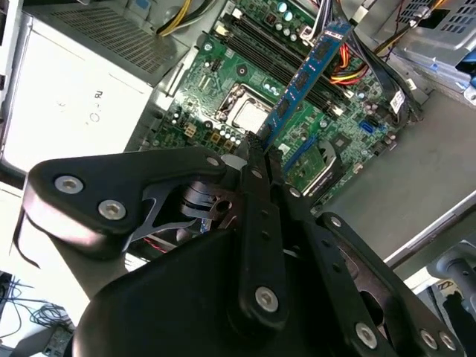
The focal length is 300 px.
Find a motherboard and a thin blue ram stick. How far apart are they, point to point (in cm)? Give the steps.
Motherboard: at (253, 51), depth ≈ 30.4 cm
Thin blue ram stick: at (336, 31), depth ≈ 14.1 cm
Offset across the image ≈ 6.7 cm
Depth offset = 30.4 − 14.1 = 16.3 cm
Straight-line distance = √(offset across the image² + depth offset²) = √(6.7² + 16.3²) = 17.6 cm
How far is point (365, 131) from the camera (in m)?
0.343
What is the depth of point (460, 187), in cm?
25.2
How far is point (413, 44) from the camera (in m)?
0.237
